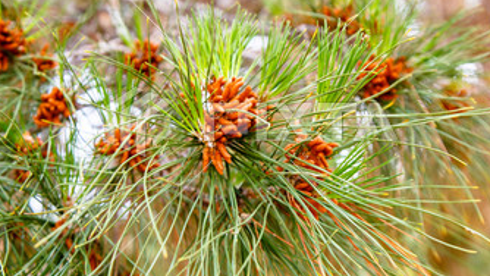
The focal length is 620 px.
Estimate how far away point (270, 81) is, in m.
0.286
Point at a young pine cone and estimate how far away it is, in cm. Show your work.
Location: (228, 119)
Edges: (206, 169), (239, 78)
Span in pixels = √((239 − 206)² + (169 − 78)²) = 97 px
True span ≈ 4.2 cm
Distance = focal length × true span ÷ span in pixels = 620 × 4.2 ÷ 97 = 26.8 cm
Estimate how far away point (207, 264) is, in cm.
26.4
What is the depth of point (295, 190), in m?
0.274
